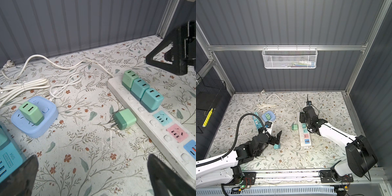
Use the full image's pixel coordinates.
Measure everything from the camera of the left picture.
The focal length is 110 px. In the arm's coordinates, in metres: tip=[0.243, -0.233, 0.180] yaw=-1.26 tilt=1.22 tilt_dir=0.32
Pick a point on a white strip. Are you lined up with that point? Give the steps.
White strip: at (141, 109)
Spot straight below the gripper: (92, 188)
Gap right in the picture ≈ 0.133 m
Gap up in the picture ≈ 0.154 m
Picture right, in the arm's axes = (cos(yaw), sin(yaw)) = (cos(-1.26), sin(-1.26)) = (0.306, -0.952)
Picture up, in the arm's axes = (-sin(yaw), cos(yaw)) = (0.952, 0.306)
Move = gap right × picture right + gap up × picture up = 0.133 × (0.306, -0.952) + 0.154 × (0.952, 0.306) = (0.187, -0.079) m
Goal = tip + move = (0.243, -0.233) + (0.187, -0.079) = (0.430, -0.312) m
Distance to move = √(0.187² + (-0.079)²) = 0.203 m
Lined up (within 0.02 m)? 0.203 ≥ 0.02, so no
